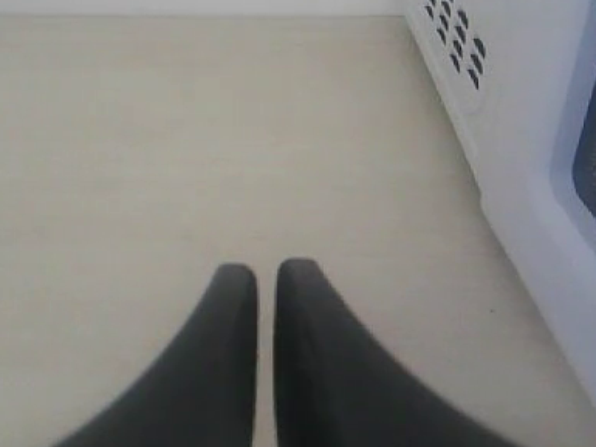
How far is the spot at pixel x=327, y=322 from where the picture was taken? Tell me briefly. Answer: Around 9.6cm.
Give me the depth of the spot at pixel x=438, y=373. Tell me briefly. Answer: Roughly 34.2cm.
Estimate the real-world distance between the spot at pixel x=393, y=40 and the spot at pixel x=479, y=191. Tell me briefly. Answer: Just about 21.6cm.
In this image, which is closer: the spot at pixel x=585, y=440 or the spot at pixel x=211, y=438? Answer in a sentence. Answer: The closer one is the spot at pixel x=211, y=438.
Which is further off, the spot at pixel x=293, y=371 or the spot at pixel x=393, y=40? Answer in a sentence. Answer: The more distant is the spot at pixel x=393, y=40.
What's the distance from my viewpoint to the spot at pixel x=479, y=191? Tell me briefly. Answer: About 44.5cm from the camera.
Estimate the distance that separates the spot at pixel x=211, y=438 and the spot at pixel x=327, y=322. Tell me briefly. Answer: Best guess: 3.0cm.
